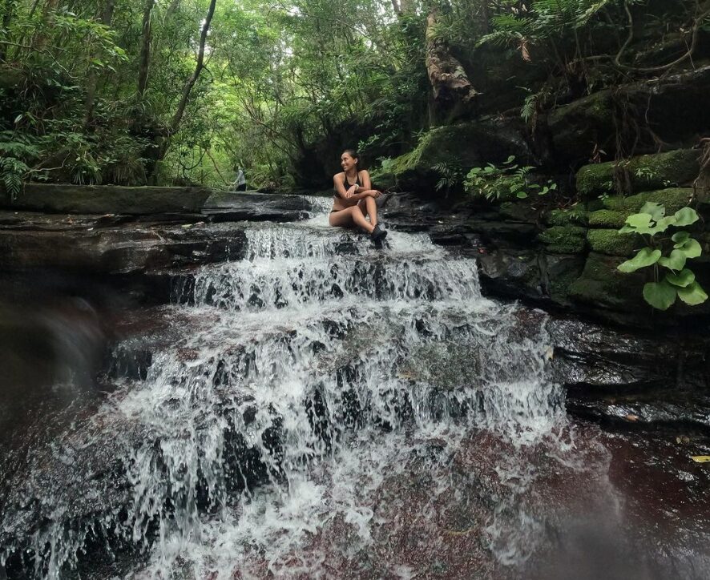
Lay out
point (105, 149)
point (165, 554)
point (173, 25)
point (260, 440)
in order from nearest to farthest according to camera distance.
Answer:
point (165, 554) < point (260, 440) < point (105, 149) < point (173, 25)

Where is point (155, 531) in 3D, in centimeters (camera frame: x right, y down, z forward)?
(-151, 182, 282)

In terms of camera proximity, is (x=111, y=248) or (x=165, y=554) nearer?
(x=165, y=554)

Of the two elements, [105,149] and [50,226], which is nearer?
[50,226]

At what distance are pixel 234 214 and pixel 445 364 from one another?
5002mm

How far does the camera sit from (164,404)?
3469mm

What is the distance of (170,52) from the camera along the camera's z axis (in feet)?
27.1

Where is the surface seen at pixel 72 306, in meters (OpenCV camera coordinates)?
(-3.41, 0.20, 4.52)

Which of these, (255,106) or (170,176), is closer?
(170,176)

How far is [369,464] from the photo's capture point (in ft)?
11.2

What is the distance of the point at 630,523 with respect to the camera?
274 centimetres

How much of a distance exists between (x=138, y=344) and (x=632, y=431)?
5080mm

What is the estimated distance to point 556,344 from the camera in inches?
171

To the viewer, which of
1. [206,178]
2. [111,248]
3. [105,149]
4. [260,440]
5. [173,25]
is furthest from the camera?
[206,178]

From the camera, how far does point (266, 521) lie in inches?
116

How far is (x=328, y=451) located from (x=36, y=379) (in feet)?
9.76

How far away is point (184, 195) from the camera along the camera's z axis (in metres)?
6.66

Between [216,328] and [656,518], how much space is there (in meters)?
4.41

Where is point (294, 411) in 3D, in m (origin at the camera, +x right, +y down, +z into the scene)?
(-0.58, 1.17, 3.60)

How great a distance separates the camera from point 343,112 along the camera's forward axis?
1084 centimetres

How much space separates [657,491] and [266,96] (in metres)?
13.8

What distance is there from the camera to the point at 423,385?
3879mm

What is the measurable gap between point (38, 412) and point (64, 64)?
18.9 ft
